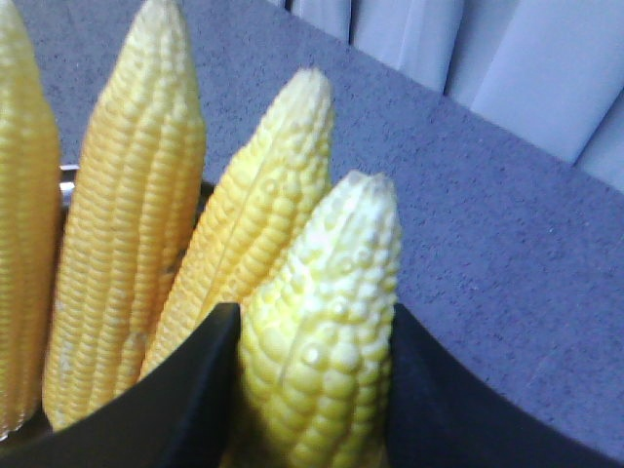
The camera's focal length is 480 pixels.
Seen from the camera, the surface at 487,390 lies at a depth of 81 mm.
The distance from the camera to the surface at 175,180 comes out to 168 mm.
The surface at 175,180 and the surface at 487,390 are 124 mm apart.
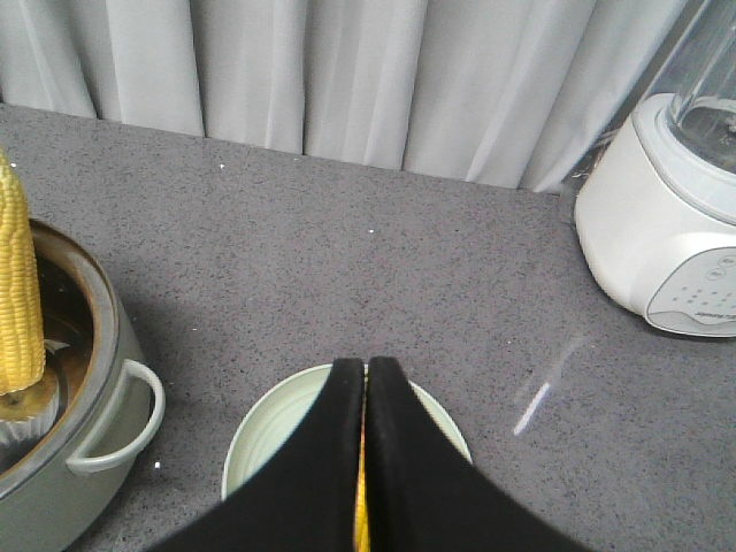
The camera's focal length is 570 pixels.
Seen from the camera, the surface at 266,114 lies at a depth of 703 mm.
The distance from the camera to the surface at 590,291 comes out to 654 mm.
The surface at 266,114 and the surface at 340,530 are 685 mm apart.
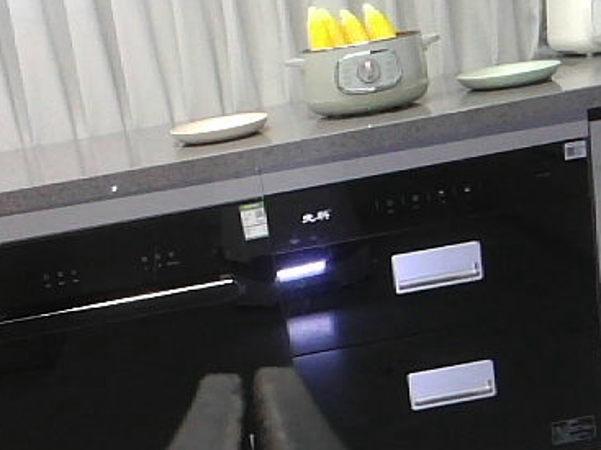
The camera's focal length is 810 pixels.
Seen from the camera, the surface at 43,405 lies at a depth of 1464 mm.
The distance from the camera to the surface at 151,303 comes out to 1435 mm.
The surface at 43,405 and the surface at 264,387 are 1465 mm apart.
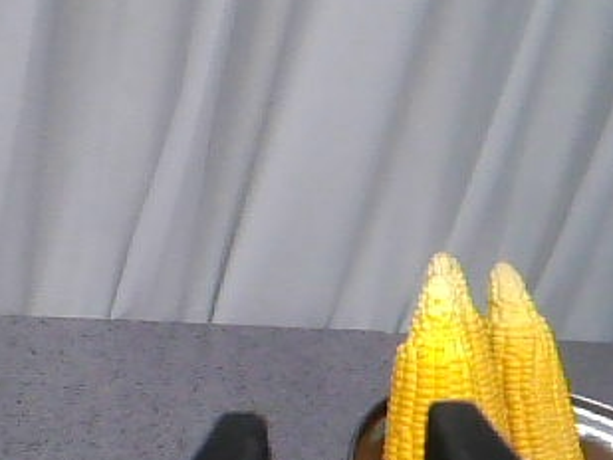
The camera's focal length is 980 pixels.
Seen from the camera, the surface at 262,238 lies at a depth of 790 mm.
The distance from the camera to the surface at 183,399 comes out to 701 mm.
The surface at 46,385 and the surface at 262,238 are 206 mm apart.
